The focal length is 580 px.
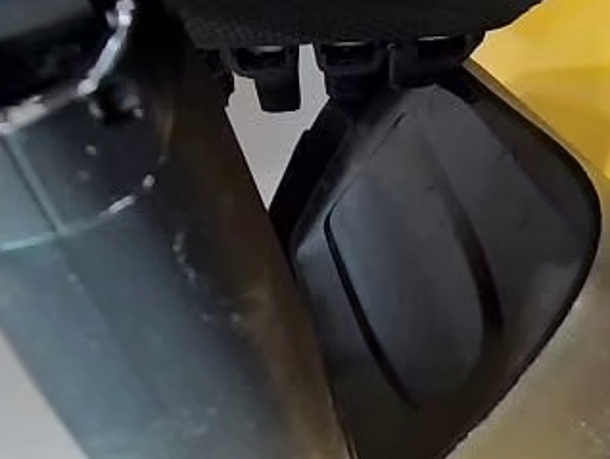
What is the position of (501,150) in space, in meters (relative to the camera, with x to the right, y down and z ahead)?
(0.042, -0.017, 0.125)

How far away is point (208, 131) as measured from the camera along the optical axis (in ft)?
0.198

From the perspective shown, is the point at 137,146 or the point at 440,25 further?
the point at 440,25

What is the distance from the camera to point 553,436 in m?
0.117

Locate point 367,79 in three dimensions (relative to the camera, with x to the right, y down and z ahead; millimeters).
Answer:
(15, -37, 143)

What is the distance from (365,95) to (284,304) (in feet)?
0.305

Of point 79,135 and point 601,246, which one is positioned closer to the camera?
point 79,135

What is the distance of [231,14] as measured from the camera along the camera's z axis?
0.067 metres

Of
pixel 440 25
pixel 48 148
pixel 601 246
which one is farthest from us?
pixel 601 246

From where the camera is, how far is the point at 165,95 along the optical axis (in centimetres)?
5.4

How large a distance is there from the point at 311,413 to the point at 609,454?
0.090 metres

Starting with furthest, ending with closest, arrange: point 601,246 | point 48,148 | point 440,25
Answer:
point 601,246 > point 440,25 > point 48,148

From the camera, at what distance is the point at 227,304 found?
0.201ft

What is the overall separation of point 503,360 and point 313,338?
5.0 centimetres

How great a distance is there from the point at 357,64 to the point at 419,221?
0.037m

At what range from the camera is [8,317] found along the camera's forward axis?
0.190 ft

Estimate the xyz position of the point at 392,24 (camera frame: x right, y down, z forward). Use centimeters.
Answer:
(1.1, -2.5, 7.2)

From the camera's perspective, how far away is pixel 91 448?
0.066m

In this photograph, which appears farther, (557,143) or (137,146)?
(557,143)

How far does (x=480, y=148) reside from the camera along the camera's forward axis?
5.01 inches

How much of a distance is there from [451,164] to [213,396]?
0.086 meters

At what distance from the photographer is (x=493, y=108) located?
0.422ft
